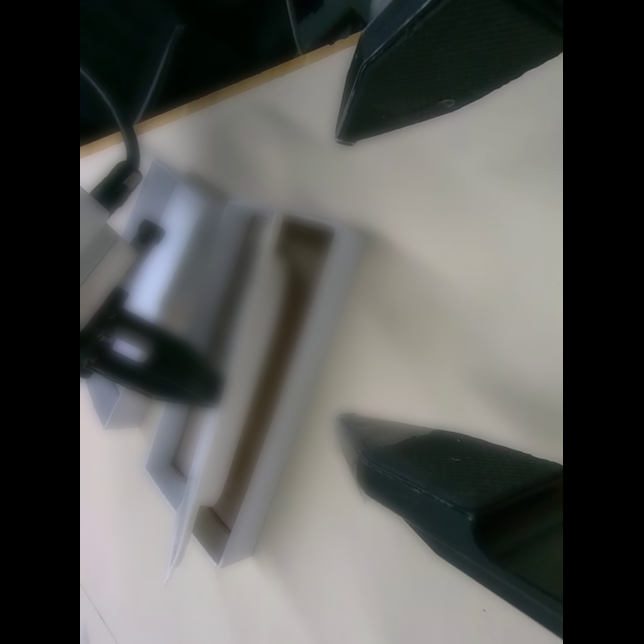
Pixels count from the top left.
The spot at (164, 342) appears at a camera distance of 0.198 m.
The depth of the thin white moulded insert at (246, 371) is 0.188 m.
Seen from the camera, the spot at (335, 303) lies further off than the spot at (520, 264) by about 0.045 m.
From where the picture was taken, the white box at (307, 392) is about 0.199 m away.
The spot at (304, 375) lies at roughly 0.195 m from the camera.
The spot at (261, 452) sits 0.193 m from the camera.
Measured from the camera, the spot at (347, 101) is 0.085 m away.
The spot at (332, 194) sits 0.215 m from the camera.
